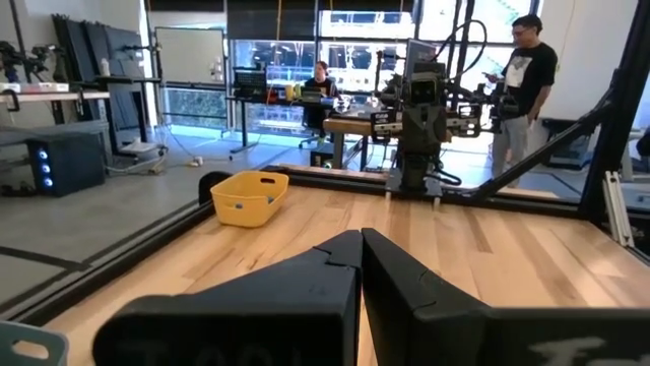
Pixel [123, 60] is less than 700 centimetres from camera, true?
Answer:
yep
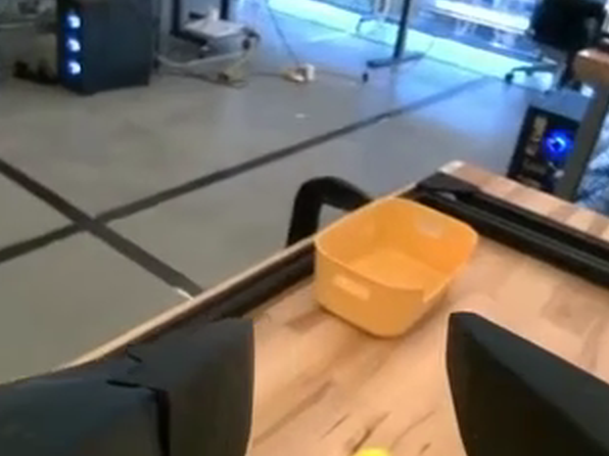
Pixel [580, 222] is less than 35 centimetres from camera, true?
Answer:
nope
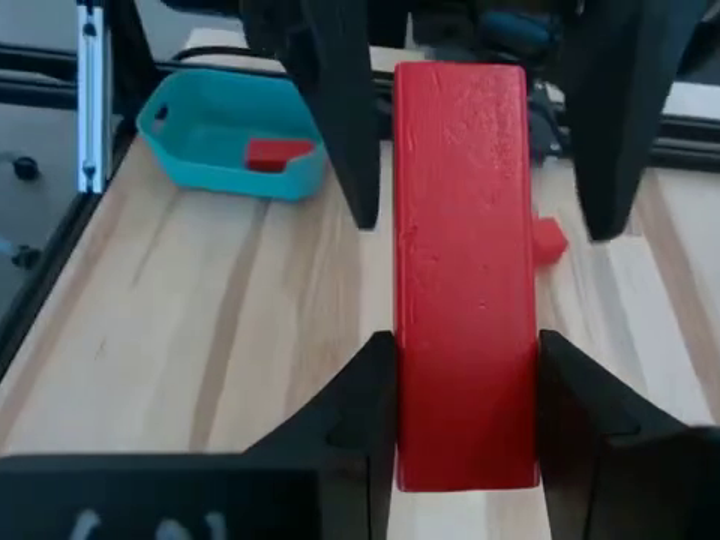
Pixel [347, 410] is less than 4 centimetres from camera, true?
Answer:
nope
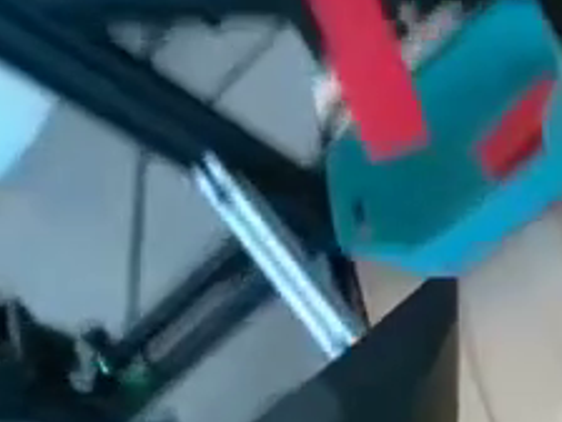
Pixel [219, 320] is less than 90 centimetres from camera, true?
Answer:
yep
